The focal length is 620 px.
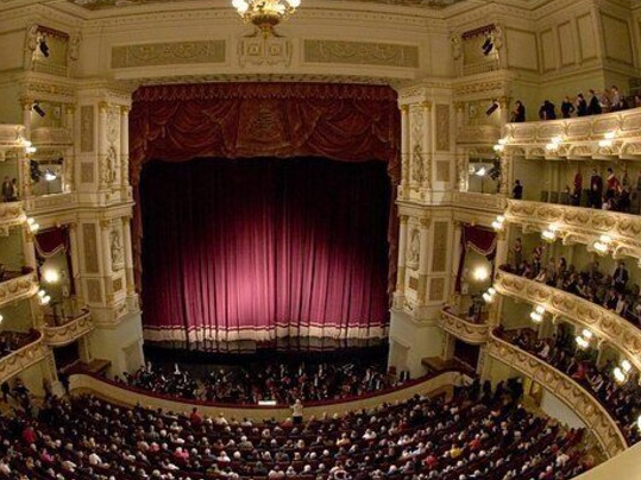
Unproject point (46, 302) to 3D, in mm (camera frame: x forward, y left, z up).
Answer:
(16879, 7681, -1754)

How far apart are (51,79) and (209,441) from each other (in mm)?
10804

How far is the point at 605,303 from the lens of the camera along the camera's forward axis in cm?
1378

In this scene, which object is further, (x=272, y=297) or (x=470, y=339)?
(x=272, y=297)

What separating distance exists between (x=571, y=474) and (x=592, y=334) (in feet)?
12.5

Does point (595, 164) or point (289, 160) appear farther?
point (289, 160)

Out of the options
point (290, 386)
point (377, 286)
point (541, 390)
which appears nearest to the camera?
point (541, 390)

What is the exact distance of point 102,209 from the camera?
59.1 ft

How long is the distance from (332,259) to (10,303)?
10998 millimetres

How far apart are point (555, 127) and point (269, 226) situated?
10626 millimetres

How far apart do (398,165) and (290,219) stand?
15.6 feet

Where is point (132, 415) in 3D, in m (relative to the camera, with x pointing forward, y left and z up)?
(15.18, 4.66, -4.33)

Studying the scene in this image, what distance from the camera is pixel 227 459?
12933mm

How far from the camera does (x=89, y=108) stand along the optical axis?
1769 cm

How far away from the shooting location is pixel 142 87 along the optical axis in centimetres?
1857

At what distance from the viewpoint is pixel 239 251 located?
2245 centimetres

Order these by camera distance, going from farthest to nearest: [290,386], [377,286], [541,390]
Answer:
[377,286] > [290,386] > [541,390]

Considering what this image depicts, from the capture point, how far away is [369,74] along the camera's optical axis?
1796 cm

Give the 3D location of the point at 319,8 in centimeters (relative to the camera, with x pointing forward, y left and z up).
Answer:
(1746, 5, 662)

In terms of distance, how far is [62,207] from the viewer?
17640mm

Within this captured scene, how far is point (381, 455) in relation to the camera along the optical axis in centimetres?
1326

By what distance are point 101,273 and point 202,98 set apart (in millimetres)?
6197
